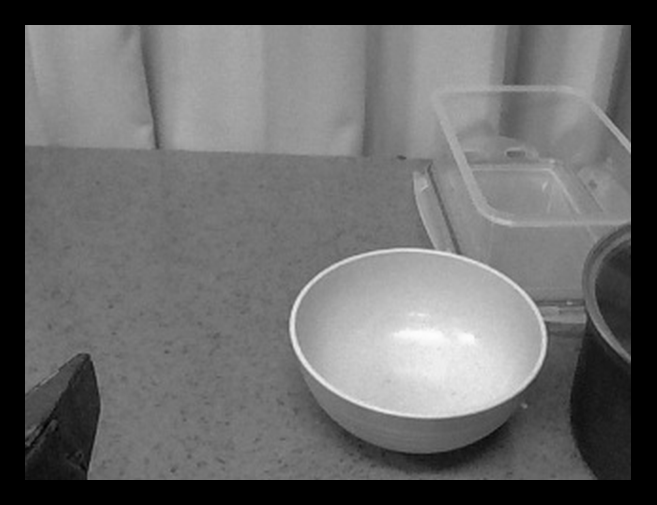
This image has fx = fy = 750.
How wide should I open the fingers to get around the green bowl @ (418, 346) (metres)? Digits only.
0.131
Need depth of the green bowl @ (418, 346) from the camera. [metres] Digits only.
0.449
